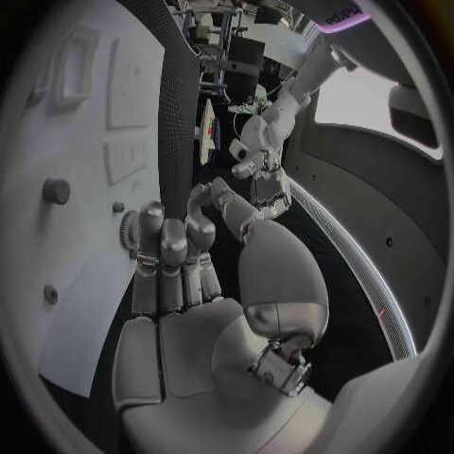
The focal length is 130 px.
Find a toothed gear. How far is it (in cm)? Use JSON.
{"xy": [130, 222], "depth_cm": 19.3}
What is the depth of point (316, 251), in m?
1.30
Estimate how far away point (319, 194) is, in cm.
170.5
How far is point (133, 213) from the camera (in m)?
0.20
